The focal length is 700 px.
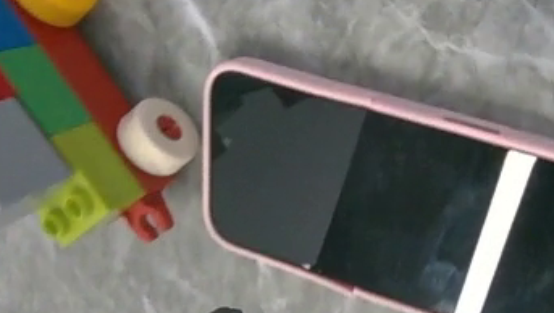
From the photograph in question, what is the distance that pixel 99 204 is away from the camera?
0.861ft

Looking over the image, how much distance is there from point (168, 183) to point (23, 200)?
5.8 cm

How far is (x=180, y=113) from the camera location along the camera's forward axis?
286 mm

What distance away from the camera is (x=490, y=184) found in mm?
219

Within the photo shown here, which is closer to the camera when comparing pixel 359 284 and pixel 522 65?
pixel 522 65

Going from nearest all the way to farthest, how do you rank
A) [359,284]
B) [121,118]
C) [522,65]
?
[522,65] < [359,284] < [121,118]

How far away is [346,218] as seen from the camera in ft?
0.827

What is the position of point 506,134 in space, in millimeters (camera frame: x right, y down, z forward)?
(71, -7, 212)

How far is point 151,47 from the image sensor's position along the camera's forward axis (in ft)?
0.947

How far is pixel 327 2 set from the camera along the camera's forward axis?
24.4cm

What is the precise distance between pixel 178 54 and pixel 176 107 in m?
0.020

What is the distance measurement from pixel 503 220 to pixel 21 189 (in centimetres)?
15.4

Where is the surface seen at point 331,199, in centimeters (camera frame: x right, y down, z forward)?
(2.0, 1.5, 25.3)

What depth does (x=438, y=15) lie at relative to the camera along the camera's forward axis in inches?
8.81

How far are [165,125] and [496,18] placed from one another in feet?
0.433

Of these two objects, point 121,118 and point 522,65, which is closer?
point 522,65

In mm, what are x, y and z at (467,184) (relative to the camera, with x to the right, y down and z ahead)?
(62, 9, 223)

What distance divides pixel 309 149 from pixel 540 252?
88 millimetres

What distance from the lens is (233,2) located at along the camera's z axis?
0.864ft

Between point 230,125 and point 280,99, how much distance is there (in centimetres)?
2.5

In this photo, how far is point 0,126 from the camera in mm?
251

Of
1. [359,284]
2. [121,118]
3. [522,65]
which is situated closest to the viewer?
[522,65]
